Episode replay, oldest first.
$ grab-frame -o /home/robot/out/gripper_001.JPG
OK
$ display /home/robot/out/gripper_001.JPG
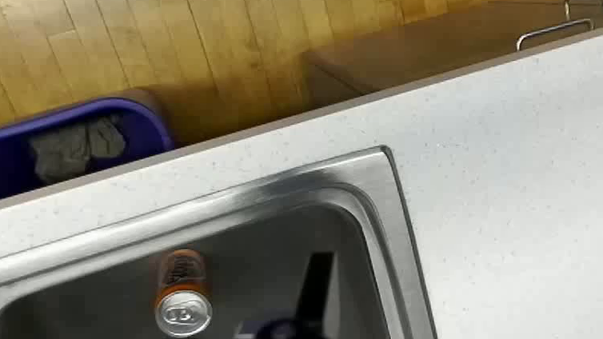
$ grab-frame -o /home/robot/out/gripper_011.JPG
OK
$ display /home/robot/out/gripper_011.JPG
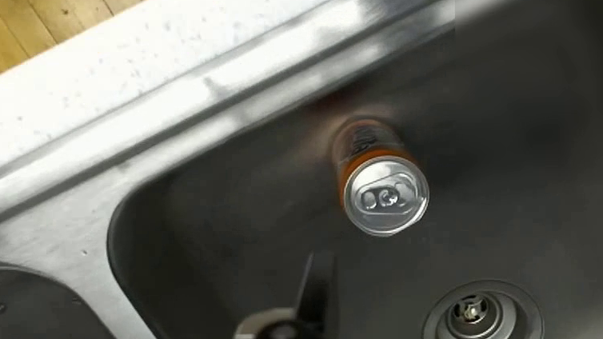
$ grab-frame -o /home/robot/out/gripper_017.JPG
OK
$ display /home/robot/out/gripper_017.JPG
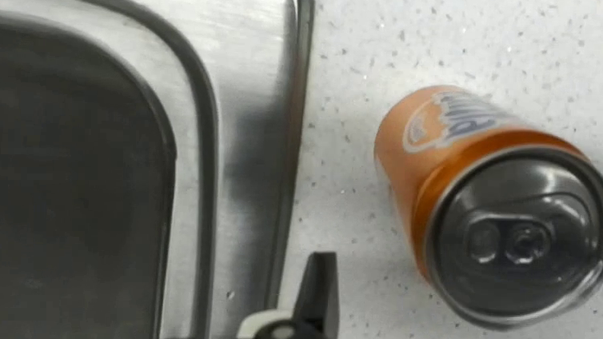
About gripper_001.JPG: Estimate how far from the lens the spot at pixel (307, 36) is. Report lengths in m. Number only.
1.383
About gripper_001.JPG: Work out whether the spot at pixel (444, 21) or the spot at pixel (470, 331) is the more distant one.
spot at pixel (444, 21)
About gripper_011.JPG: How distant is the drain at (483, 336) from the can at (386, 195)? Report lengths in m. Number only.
0.264
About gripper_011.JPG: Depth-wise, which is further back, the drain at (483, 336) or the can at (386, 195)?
drain
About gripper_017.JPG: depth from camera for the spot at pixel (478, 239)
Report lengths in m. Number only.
0.148
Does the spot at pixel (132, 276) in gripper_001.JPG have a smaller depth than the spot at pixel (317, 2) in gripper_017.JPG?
No.
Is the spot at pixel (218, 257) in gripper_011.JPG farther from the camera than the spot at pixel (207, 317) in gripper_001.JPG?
No.
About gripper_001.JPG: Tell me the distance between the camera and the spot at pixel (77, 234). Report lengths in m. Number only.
0.541
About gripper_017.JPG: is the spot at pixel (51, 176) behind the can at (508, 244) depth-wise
Yes.
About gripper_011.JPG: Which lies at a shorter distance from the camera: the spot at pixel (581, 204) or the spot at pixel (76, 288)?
spot at pixel (76, 288)
